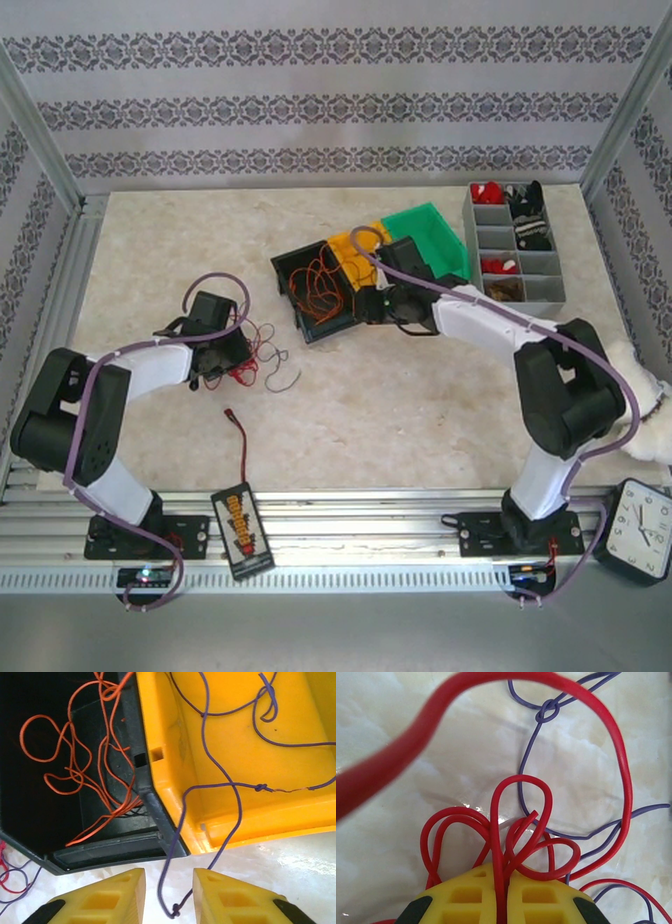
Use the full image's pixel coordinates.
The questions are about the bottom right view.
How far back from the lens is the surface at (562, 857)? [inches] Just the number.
4.3
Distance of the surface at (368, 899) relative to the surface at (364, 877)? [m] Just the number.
0.009
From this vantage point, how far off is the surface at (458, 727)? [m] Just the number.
0.086
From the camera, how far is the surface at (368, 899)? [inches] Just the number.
3.1
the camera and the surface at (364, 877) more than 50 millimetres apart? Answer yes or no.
yes
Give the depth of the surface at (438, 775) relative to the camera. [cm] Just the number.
8.4
